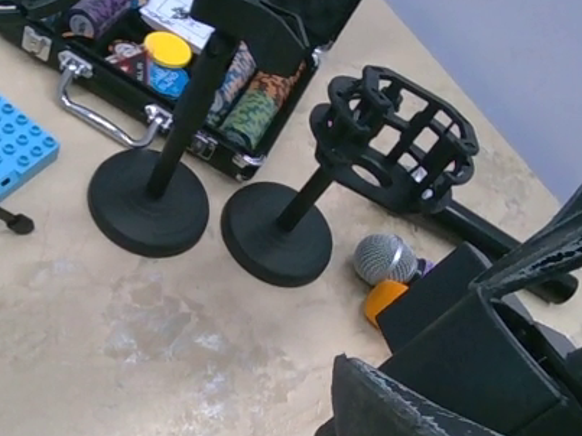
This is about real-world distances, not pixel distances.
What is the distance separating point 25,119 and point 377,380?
478 millimetres

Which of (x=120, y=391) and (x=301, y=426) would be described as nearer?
(x=120, y=391)

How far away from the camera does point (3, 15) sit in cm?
29.8

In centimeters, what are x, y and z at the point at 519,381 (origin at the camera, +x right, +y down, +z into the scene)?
(4.6, 3.4, 13.5)

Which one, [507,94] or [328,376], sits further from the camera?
[507,94]

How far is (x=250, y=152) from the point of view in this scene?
1.942 feet

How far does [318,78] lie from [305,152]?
128 mm

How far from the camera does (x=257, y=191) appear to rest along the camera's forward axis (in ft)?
1.96

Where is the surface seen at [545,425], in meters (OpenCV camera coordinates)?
(0.050, 0.041, 0.130)

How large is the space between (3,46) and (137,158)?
182 millimetres

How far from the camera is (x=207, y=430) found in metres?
0.46

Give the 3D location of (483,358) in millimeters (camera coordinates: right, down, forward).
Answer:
(41, 31, 141)

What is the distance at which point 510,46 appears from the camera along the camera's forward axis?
2.845ft

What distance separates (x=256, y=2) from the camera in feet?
1.25

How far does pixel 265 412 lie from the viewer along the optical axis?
0.49m

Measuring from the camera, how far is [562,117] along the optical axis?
844mm

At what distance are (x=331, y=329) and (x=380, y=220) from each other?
15.8 cm

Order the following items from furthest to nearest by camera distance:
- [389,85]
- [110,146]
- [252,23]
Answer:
[110,146]
[389,85]
[252,23]

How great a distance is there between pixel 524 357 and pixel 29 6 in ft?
0.91

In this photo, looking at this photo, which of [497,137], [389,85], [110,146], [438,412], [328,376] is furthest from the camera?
[497,137]

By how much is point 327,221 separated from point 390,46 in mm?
350

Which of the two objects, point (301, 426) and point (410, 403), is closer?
point (410, 403)

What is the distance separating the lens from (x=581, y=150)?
0.84 meters
